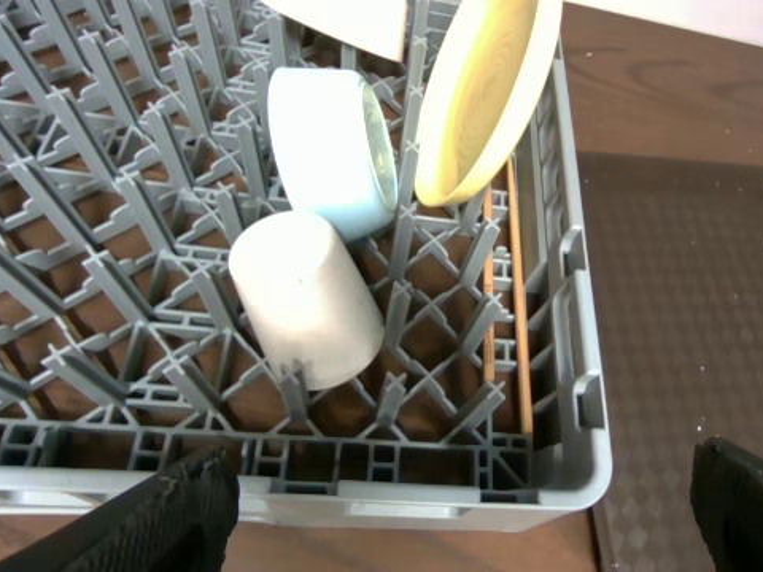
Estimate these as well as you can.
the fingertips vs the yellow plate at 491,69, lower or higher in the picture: lower
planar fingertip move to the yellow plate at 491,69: right: 2 cm and up: 5 cm
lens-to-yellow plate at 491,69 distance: 36 cm
